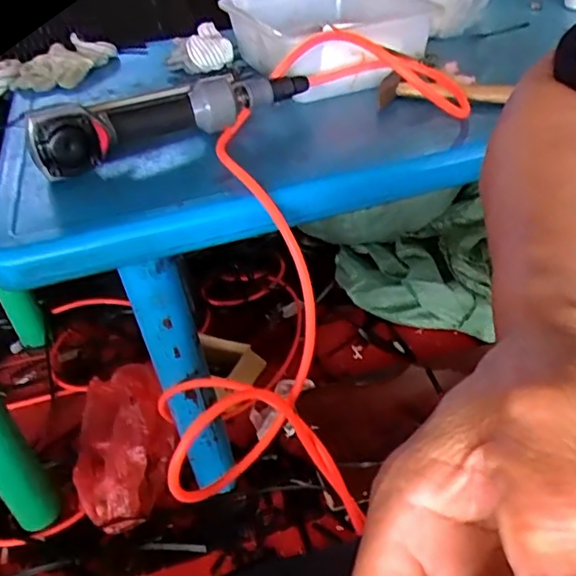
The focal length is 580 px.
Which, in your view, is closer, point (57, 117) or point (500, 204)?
point (500, 204)

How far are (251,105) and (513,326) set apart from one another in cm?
46.9

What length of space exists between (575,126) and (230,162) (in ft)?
1.056

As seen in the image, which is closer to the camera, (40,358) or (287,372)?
(287,372)

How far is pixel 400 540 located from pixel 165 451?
0.764 m

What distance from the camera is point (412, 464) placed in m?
0.156

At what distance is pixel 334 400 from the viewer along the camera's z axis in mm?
938

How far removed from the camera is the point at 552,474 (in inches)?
5.00

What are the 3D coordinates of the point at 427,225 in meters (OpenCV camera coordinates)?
(0.275, -0.123, 1.133)

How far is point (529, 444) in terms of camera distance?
5.22 inches

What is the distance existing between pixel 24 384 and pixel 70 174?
27.84 inches

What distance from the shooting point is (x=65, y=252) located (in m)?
0.469

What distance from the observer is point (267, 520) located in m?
0.799

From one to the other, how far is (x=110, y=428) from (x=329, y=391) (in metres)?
0.351

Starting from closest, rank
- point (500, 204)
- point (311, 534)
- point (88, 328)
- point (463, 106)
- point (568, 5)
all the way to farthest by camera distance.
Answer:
point (500, 204) → point (463, 106) → point (311, 534) → point (568, 5) → point (88, 328)

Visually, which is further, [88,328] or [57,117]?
[88,328]

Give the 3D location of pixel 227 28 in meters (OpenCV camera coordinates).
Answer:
(-0.096, -0.410, 0.908)

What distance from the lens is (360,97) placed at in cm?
68.6

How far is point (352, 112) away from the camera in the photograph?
689 mm

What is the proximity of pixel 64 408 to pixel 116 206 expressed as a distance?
0.678 metres

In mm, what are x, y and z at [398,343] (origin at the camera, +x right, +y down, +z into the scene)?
(202, 101, 1049)

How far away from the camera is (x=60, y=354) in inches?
45.98

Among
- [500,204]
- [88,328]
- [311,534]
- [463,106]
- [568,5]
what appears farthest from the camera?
[88,328]
